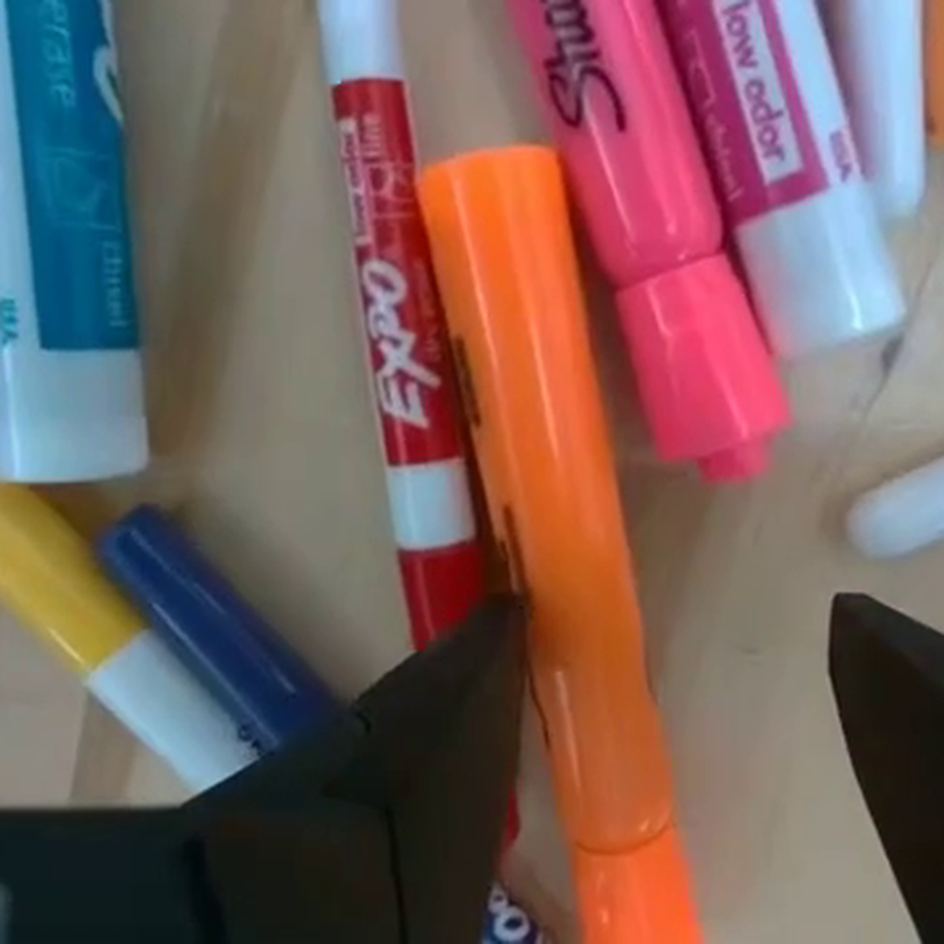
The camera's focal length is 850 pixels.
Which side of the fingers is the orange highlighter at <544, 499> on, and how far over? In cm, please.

left: 1.6

